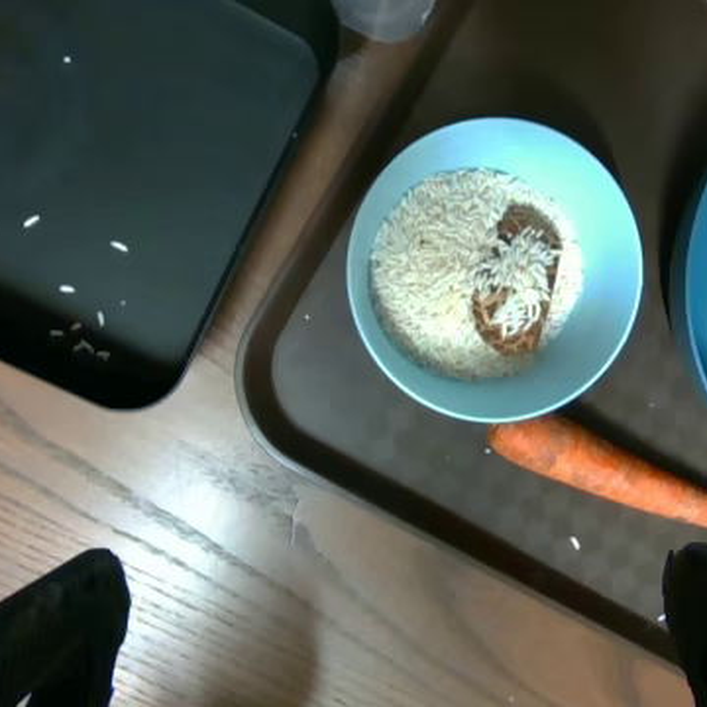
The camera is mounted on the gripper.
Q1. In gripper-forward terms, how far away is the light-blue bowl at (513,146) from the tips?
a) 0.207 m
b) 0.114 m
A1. a

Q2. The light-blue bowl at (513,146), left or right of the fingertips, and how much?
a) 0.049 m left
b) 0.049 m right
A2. b

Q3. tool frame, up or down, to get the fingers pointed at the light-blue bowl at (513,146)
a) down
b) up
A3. b

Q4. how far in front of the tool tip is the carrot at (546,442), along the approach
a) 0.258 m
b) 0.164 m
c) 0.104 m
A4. b

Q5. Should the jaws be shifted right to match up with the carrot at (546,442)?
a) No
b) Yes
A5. b

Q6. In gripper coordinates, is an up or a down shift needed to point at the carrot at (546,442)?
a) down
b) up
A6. a

